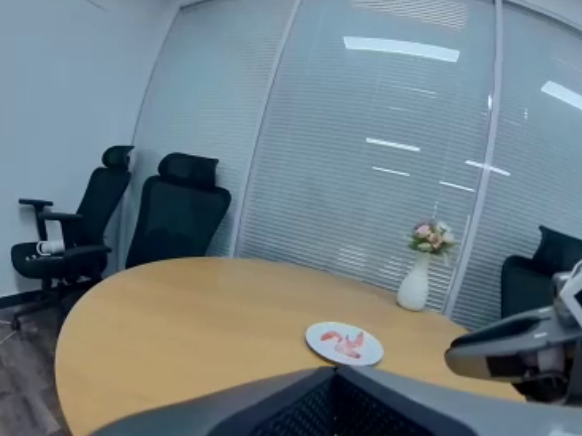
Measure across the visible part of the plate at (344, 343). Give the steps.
Real size: about 15.3 cm
Opposite edges: (304, 335), (382, 352)
Size in pixels = sqrt((382 - 304)^2 + (352 - 335)^2) = 80 px
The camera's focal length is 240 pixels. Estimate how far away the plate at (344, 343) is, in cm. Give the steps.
Distance from the camera = focal length * real size / size in pixels = 240 * 15.3 / 80 = 45.9 cm
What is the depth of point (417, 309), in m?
0.749
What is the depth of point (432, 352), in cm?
47.9
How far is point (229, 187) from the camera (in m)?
1.167
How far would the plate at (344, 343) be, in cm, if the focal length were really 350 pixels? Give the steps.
Distance from the camera = focal length * real size / size in pixels = 350 * 15.3 / 80 = 66.9 cm
